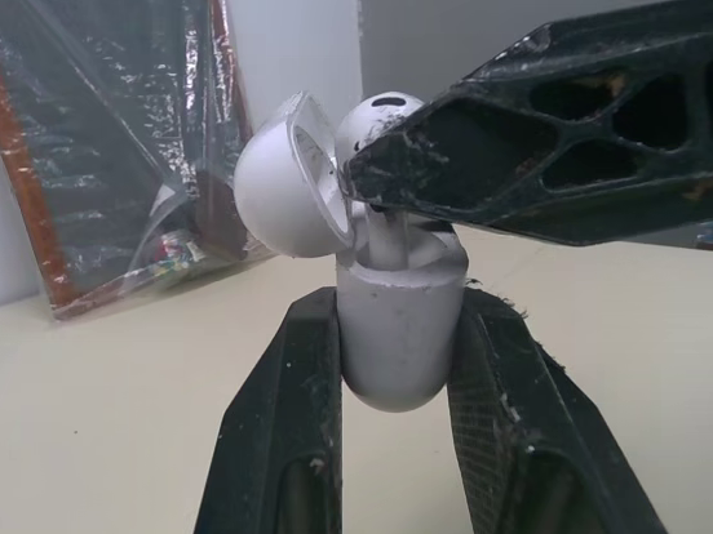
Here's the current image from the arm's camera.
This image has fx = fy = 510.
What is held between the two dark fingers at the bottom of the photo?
A white earbud case
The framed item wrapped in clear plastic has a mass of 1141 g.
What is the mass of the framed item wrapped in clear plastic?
1141 g
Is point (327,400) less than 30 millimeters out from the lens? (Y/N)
N
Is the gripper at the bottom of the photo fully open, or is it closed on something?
The gripper is closed on an object.
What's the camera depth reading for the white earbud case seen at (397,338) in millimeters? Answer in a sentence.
The white earbud case seen at (397,338) has a depth from the camera of 76 millimeters.
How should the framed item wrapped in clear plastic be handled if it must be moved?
It should be lifted by its rigid frame, taking care not to tear the plastic.
